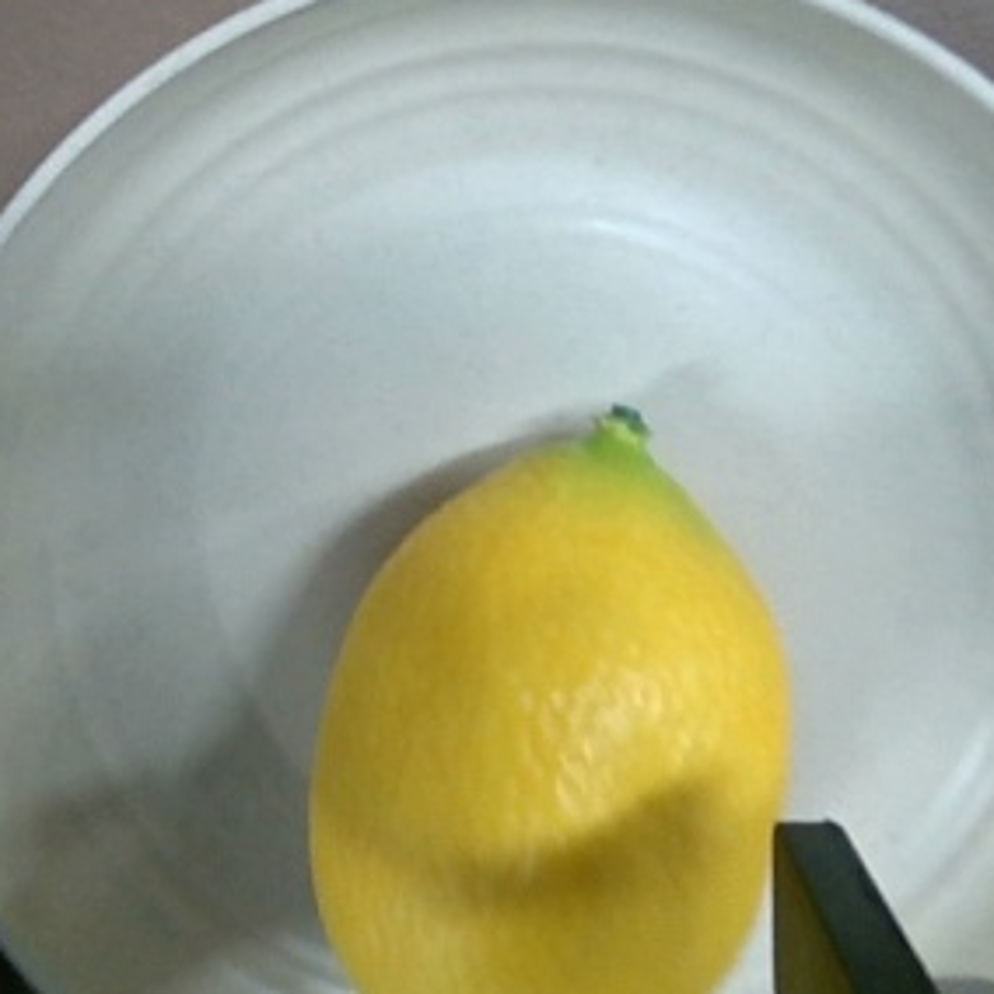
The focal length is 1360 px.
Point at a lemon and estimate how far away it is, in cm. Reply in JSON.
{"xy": [554, 733], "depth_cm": 16.1}
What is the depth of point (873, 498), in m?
0.215
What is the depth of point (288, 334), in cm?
21.0
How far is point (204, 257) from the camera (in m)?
0.204
